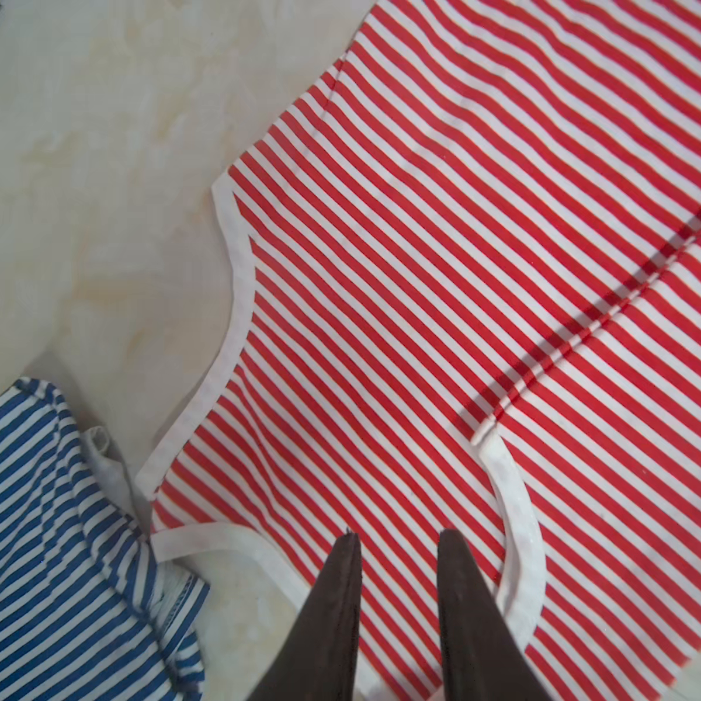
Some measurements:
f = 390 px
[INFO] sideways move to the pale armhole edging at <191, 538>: left 11.3cm
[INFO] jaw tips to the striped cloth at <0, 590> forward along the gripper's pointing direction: 8.2cm
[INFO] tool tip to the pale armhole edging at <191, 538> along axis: 9.3cm
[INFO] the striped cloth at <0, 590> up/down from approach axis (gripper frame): down 13.4cm
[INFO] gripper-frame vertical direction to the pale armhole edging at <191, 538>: down
